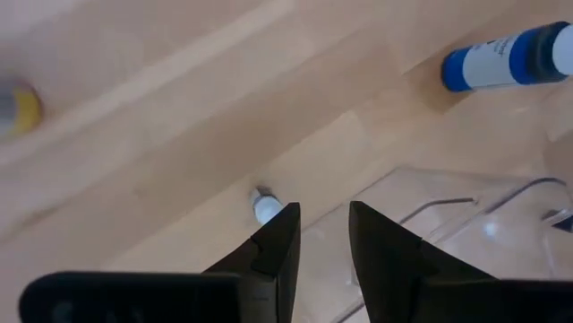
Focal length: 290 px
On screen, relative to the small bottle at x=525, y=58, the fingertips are lower.
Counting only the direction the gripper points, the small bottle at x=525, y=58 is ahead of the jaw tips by 109 mm.
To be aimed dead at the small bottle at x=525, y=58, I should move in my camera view up.
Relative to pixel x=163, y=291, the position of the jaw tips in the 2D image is higher.
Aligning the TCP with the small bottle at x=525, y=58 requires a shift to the right.
